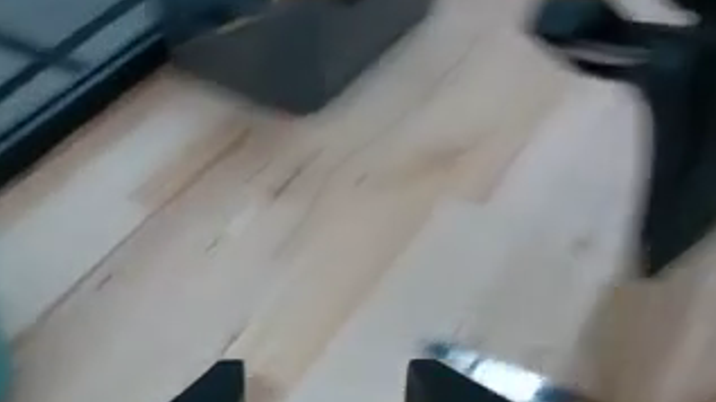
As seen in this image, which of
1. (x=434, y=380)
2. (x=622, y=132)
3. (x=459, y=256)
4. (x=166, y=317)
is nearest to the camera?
(x=434, y=380)

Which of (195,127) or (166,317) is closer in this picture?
(166,317)

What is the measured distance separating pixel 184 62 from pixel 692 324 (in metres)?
0.327

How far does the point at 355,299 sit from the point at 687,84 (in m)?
0.162

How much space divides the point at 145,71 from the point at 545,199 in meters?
0.272

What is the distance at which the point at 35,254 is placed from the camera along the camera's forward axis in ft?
1.219

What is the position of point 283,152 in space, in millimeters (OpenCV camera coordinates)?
(-45, -28, 433)

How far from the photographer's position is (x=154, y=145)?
43.9 cm

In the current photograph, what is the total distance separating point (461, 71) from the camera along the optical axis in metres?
0.490

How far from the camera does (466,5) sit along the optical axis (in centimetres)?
54.9

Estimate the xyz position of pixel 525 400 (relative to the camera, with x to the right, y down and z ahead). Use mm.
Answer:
(69, 84, 310)

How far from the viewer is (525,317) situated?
344 millimetres

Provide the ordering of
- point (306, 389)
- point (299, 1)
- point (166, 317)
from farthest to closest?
point (299, 1) → point (166, 317) → point (306, 389)

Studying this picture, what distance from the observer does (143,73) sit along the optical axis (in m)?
0.489

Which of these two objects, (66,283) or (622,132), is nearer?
(66,283)

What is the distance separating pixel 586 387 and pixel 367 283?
10.8 centimetres

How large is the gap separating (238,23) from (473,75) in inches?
6.06

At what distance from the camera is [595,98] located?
466 millimetres

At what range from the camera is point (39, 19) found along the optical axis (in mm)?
2196

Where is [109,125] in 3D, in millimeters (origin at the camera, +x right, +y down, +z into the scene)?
(-158, -48, 453)

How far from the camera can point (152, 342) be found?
0.331 meters

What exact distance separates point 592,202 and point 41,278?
28.9cm

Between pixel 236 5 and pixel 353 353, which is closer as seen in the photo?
pixel 353 353
